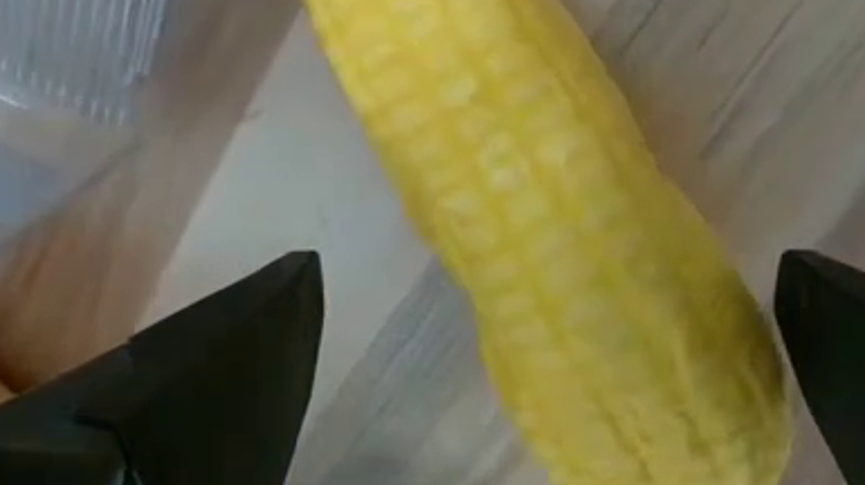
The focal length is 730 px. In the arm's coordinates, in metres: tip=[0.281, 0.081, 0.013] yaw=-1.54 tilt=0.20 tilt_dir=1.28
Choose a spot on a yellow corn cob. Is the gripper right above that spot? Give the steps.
Yellow corn cob: at (522, 200)
Spot straight below the gripper: (550, 289)
Gap right in the picture ~ -0.002 m
Gap up in the picture ~ 0.017 m
Picture right, in the arm's axes = (cos(yaw), sin(yaw)) = (cos(-1.54), sin(-1.54)) = (0.031, -1.000)
Picture up, in the arm's axes = (-sin(yaw), cos(yaw)) = (1.000, 0.031)
Move = gap right * picture right + gap up * picture up = -0.002 * (0.031, -1.000) + 0.017 * (1.000, 0.031) = (0.017, 0.003) m
Goal = tip + move = (0.281, 0.081) + (0.017, 0.003) = (0.298, 0.084) m
Distance to move = sqrt(0.017**2 + 0.003**2) = 0.017 m
Lined up (within 0.02 m)? 0.017 < 0.02, so yes
